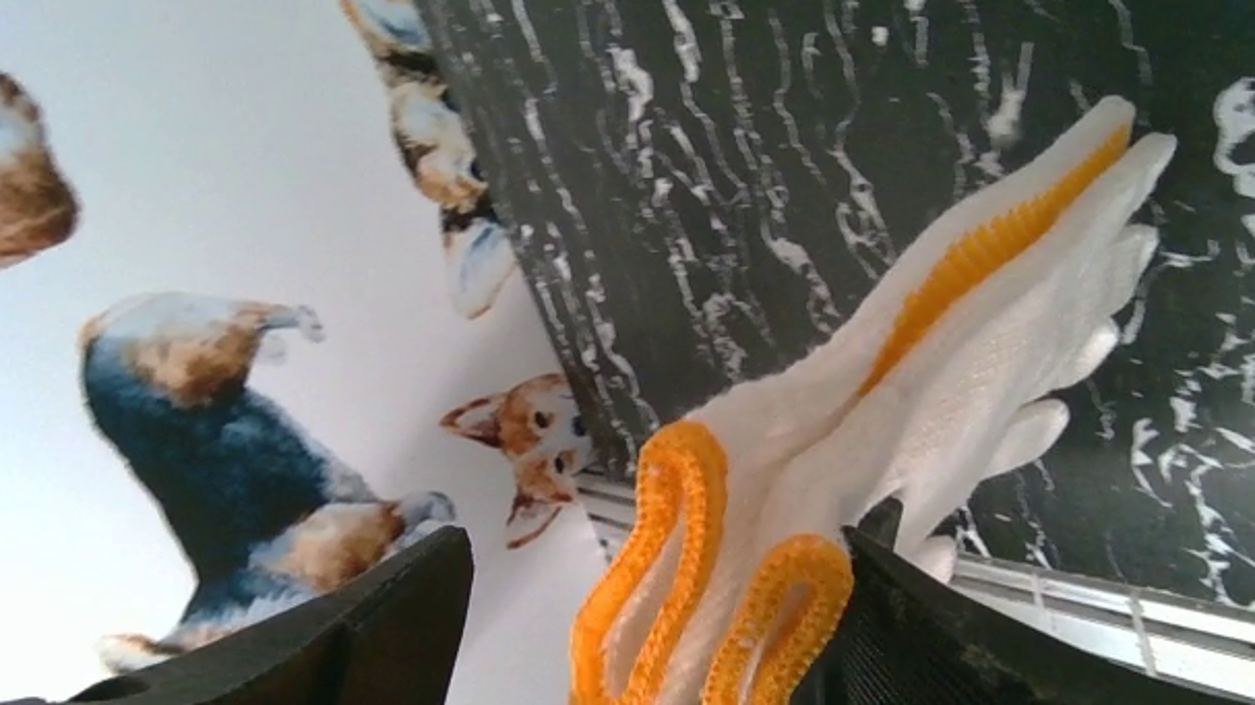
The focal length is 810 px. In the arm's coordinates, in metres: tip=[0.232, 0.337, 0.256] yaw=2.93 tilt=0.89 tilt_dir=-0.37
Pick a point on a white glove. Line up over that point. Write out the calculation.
White glove: pixel (724, 596)
Spot straight below the gripper: (1223, 187)
Error right in the image ≈ 0.025 m, after correcting for the viewing angle (in raw pixels, the point is left of the landing spot)
Error up in the image ≈ 0.014 m, after correcting for the viewing angle (in raw pixels, the point is below the landing spot)
Image right, in the arm's axes = (cos(yaw), sin(yaw)) = (cos(2.93), sin(2.93)) = (-0.978, 0.210)
Image up, in the arm's axes = (-sin(yaw), cos(yaw)) = (-0.210, -0.978)
Move = error right · image right + error up · image up = 0.025 · (-0.978, 0.210) + 0.014 · (-0.210, -0.978) = (-0.027, -0.008) m
Target = tip + move = (0.232, 0.337) + (-0.027, -0.008) = (0.205, 0.329) m
Length of the move = √((-0.027)² + (-0.008)²) = 0.028 m
Lined up before the move (within 0.02 m)? 0.028 ≥ 0.02, so no
